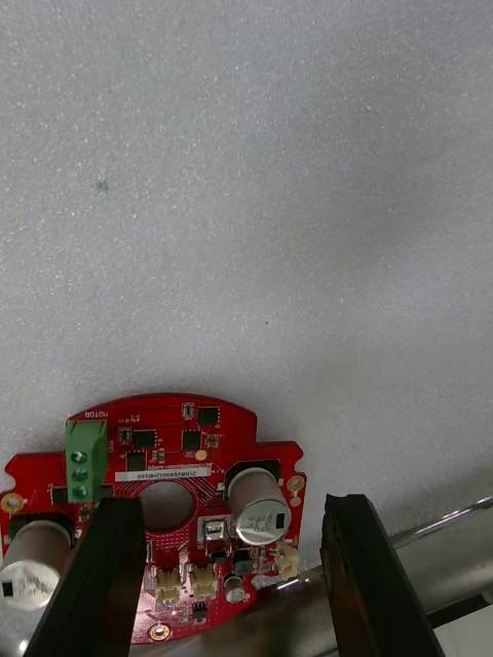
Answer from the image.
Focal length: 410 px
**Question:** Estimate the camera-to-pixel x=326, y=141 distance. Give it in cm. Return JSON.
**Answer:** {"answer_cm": 9.8}

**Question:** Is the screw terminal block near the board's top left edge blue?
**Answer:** No, the terminal block is green.

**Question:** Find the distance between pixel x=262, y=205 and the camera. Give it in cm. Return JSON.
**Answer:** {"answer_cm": 10.2}

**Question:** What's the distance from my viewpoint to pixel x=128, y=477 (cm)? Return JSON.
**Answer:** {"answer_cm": 11.8}

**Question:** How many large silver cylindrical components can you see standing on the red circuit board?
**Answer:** Two

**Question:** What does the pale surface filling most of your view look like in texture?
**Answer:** It is grey with a fine, speckled, grainy texture.

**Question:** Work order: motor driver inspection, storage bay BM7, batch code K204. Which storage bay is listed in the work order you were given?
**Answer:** Bay BM7

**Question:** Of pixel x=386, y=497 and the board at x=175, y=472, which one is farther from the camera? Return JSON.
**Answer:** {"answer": "pixel x=386, y=497"}

